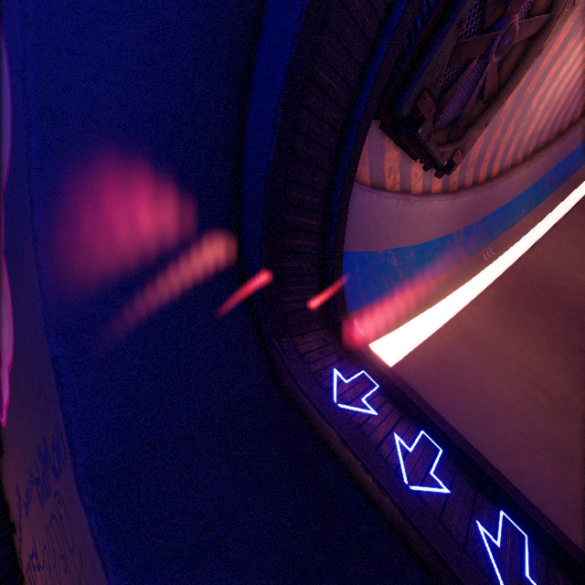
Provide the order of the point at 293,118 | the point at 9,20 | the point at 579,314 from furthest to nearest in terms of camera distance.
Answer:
the point at 579,314
the point at 293,118
the point at 9,20

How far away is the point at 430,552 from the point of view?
10.5 feet

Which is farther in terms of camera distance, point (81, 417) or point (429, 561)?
point (429, 561)

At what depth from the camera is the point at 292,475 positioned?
11.0 ft

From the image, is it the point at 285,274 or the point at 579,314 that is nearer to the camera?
the point at 285,274

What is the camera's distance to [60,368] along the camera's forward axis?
267 cm

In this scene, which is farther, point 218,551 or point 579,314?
point 579,314

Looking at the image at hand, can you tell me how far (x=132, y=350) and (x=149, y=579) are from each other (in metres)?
1.92

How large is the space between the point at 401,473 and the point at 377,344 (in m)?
4.48

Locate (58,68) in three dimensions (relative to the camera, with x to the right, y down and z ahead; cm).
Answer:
(-221, -213, 277)

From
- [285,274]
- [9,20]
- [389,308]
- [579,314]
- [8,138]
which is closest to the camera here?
[9,20]

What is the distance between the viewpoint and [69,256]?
298cm

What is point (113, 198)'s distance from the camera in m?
3.28

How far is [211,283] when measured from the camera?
167 inches

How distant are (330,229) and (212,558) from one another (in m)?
5.29

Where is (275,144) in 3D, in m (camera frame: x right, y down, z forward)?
(-0.24, -2.12, 4.20)

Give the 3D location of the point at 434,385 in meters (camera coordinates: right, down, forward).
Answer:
(3.71, 2.42, 7.64)

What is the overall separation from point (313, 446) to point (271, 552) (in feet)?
4.22

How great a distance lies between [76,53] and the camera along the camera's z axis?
2844 millimetres

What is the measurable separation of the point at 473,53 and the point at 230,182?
6.74 metres

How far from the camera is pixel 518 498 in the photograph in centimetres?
455

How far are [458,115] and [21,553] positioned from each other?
46.8 ft

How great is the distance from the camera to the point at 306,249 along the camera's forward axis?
5.76 metres
